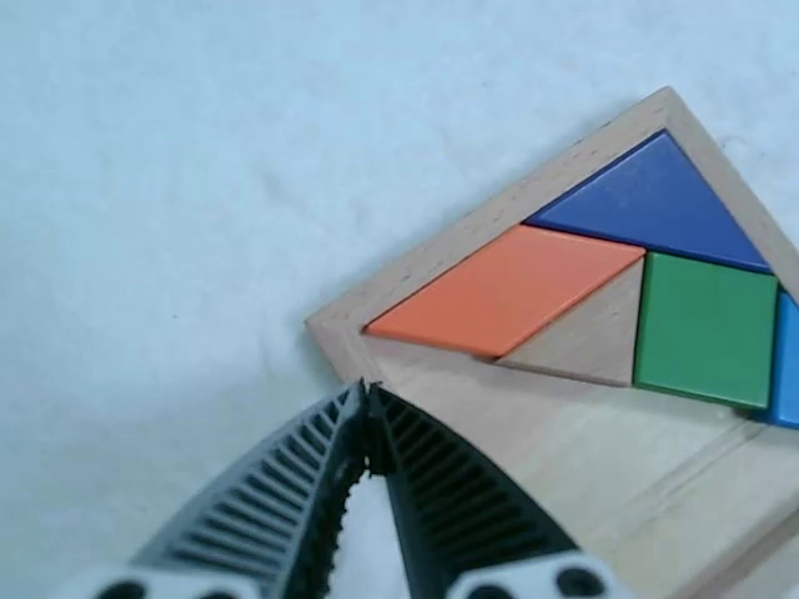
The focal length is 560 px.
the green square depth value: 143mm
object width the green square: 34mm
